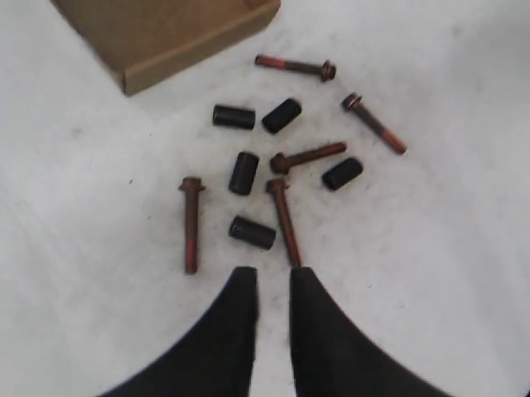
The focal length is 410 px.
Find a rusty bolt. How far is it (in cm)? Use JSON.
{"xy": [192, 186], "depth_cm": 31.1}
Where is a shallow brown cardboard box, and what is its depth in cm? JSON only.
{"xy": [146, 40], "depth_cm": 35.0}
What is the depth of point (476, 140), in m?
0.419
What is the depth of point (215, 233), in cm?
32.2
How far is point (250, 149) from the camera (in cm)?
34.9
